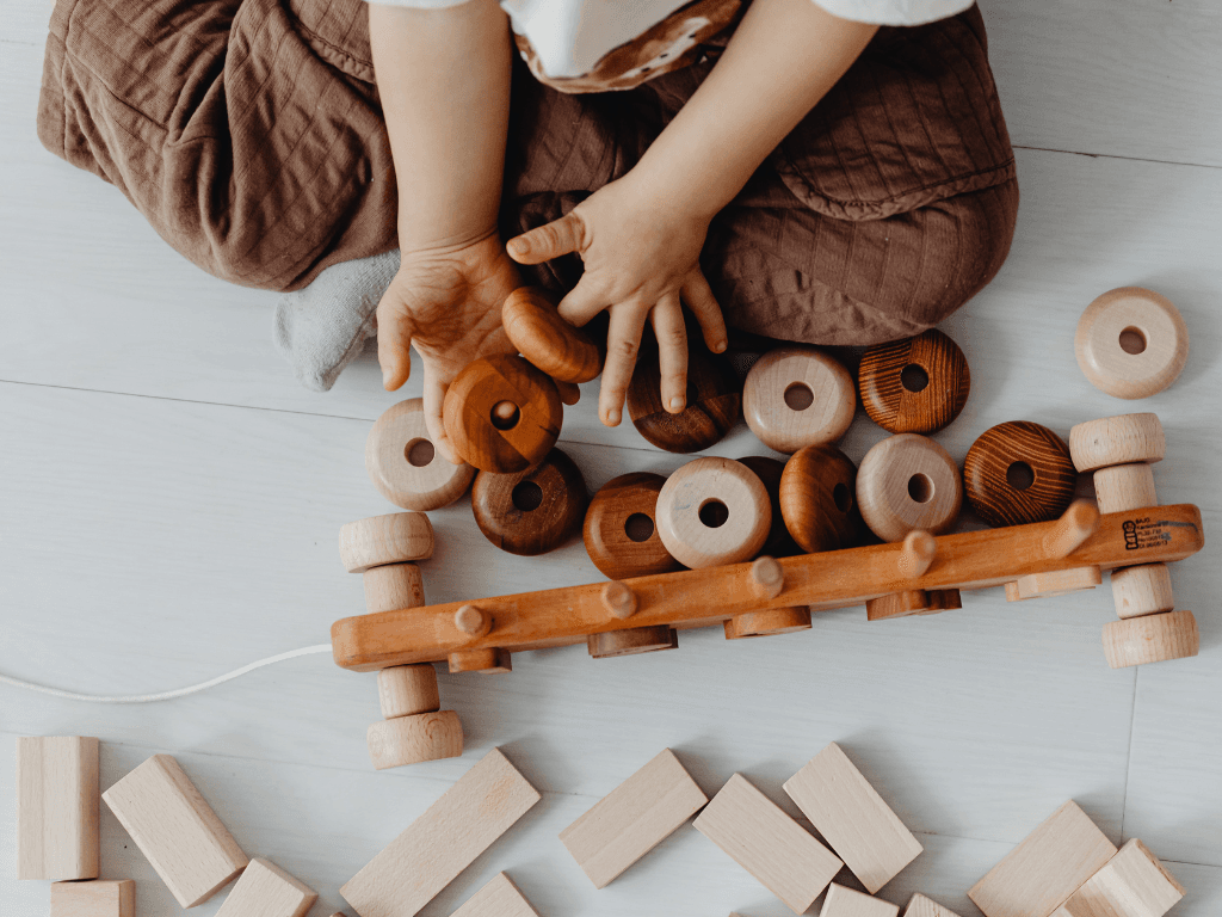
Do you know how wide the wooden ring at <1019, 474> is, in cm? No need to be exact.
5 centimeters
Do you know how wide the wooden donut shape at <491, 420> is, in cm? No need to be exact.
5 centimeters
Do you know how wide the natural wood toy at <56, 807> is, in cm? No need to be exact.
4 centimeters
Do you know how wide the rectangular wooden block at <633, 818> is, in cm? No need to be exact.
3 centimeters
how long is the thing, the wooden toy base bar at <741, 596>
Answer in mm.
359 millimeters
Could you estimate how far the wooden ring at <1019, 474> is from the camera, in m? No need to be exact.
0.64 meters
